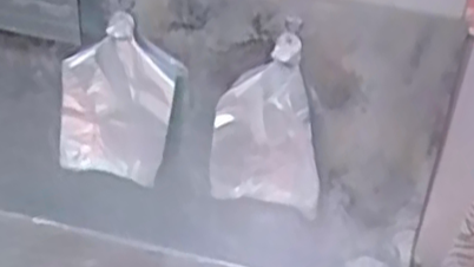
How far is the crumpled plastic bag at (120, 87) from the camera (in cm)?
141.8
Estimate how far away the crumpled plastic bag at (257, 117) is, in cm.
134.3
